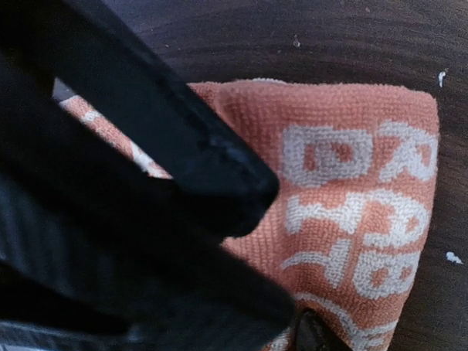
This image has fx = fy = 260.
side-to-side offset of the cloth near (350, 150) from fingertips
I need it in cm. 2.9 cm to the right
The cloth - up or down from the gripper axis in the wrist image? up
